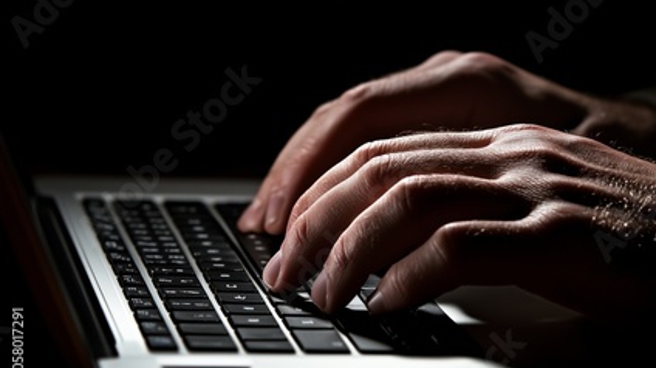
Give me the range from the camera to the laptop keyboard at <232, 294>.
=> 693 mm.
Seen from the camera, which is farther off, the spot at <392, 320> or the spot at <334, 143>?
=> The spot at <334, 143>.
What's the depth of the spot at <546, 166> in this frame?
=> 705 mm.
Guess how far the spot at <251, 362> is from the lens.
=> 610 mm.
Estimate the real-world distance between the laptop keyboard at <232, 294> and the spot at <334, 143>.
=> 175 mm.
